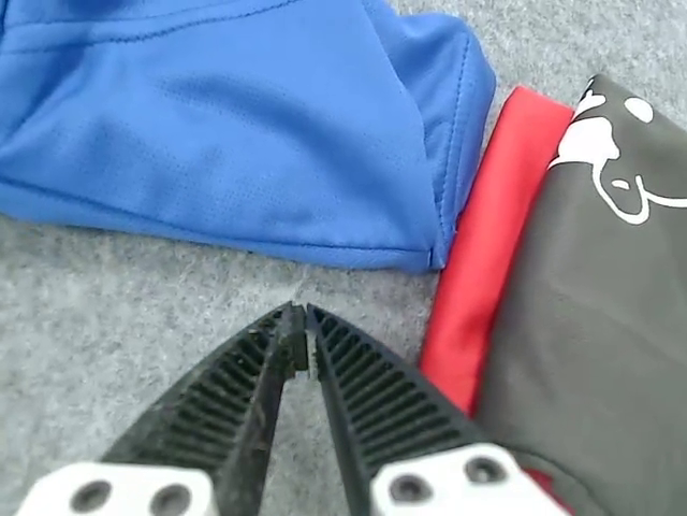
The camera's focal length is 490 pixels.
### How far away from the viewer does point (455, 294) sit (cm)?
Roughly 17.2 cm.

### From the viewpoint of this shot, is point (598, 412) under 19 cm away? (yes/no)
Yes.

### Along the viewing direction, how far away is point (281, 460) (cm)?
Roughly 15.5 cm.

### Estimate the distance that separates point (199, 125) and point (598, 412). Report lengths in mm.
Roughly 139 mm.

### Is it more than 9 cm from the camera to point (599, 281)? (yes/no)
Yes.

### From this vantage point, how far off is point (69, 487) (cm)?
Roughly 7.2 cm.

